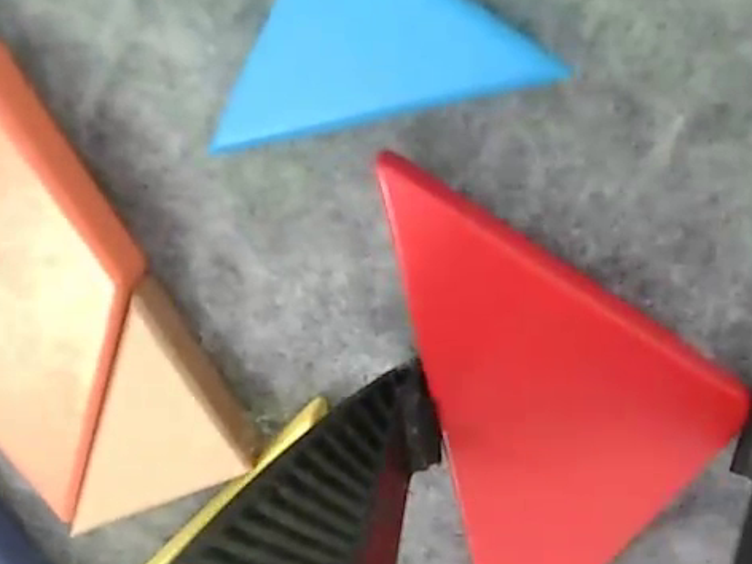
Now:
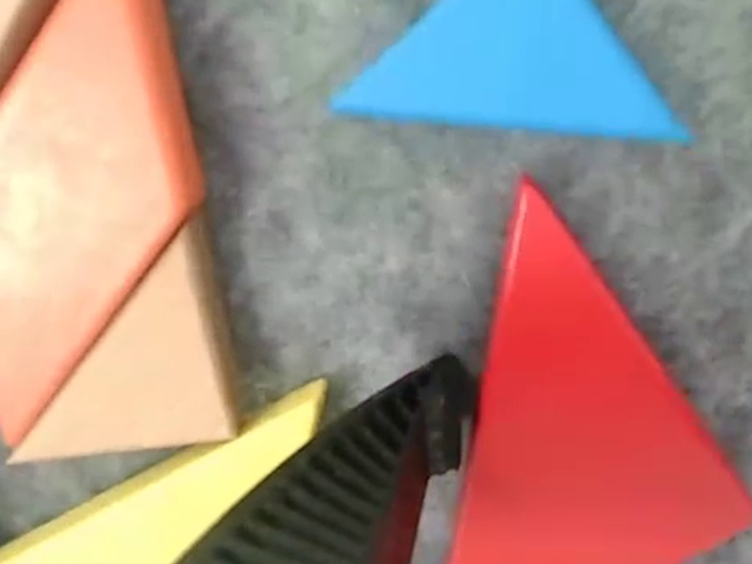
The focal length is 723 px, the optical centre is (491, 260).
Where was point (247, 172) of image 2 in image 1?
[178, 229]
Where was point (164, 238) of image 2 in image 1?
[119, 312]
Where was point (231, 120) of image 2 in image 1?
[145, 185]
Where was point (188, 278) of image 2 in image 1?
[155, 341]
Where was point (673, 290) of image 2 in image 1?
[622, 225]
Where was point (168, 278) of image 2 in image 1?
[138, 345]
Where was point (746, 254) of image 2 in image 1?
[687, 166]
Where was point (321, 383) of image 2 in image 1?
[318, 401]
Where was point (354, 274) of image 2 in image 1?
[311, 295]
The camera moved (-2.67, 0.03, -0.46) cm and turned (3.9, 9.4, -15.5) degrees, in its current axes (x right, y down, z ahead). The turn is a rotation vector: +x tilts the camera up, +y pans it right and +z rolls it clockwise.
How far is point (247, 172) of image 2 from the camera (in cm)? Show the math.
In image 1: (178, 229)
Lens distortion: small
Without the rotation = (178, 229) rotated by (-3.9, -9.4, 15.5) degrees = (44, 171)
Parallax in x = 44 - 247 = -203 px
Pixels from centre = 44 - 491 = -447 px
Depth = (focal length * move right - pixels from centre * move ahead) / parallax = (723 * (-2.67) - (-447) * (-0.46)) / (-203) = (-1930.41 - 205.62) / (-203) = -2136.03 / (-203) = 10.5 cm
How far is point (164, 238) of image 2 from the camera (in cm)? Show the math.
In image 1: (119, 312)
Lens distortion: small
Without the rotation = (119, 312) rotated by (-3.9, -9.4, 15.5) degrees = (-54, 239)
Parallax in x = -54 - 164 = -218 px
Pixels from centre = -54 - 491 = -545 px
Depth = (focal length * move right - pixels from centre * move ahead) / parallax = (723 * (-2.67) - (-545) * (-0.46)) / (-218) = (-1930.41 - 250.7) / (-218) = -2181.11 / (-218) = 10.0 cm
